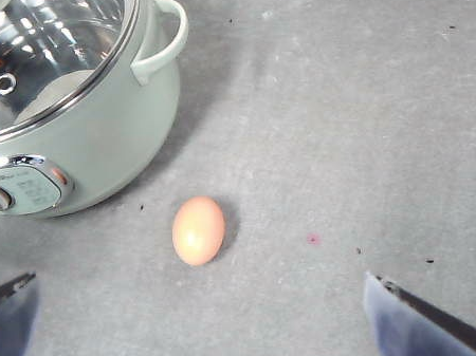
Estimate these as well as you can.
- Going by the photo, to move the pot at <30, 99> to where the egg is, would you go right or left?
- right
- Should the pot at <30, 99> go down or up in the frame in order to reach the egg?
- down
